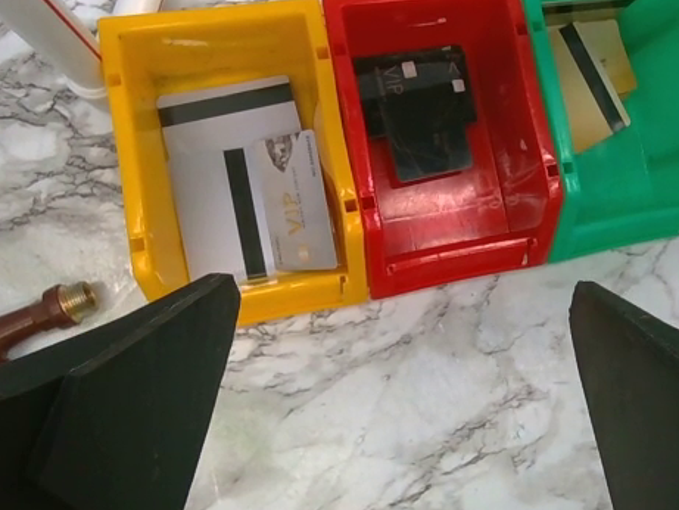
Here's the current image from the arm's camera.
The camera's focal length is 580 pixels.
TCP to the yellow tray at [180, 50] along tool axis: 0.208 m.
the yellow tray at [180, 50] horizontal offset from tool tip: Left by 0.133 m.
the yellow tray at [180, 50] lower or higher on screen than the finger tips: Higher.
